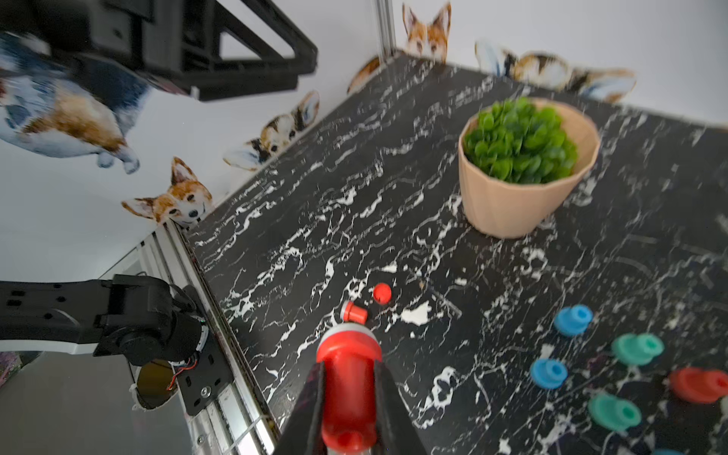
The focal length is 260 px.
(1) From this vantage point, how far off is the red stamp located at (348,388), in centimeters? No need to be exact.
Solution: Roughly 8 centimeters
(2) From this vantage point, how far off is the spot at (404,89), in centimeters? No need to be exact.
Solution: Roughly 60 centimeters
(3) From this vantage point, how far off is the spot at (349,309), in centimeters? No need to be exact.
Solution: Roughly 35 centimeters
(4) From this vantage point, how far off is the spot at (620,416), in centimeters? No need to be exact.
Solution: Roughly 22 centimeters
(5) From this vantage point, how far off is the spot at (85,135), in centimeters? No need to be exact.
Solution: Roughly 43 centimeters
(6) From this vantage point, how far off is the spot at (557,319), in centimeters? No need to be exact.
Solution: Roughly 29 centimeters
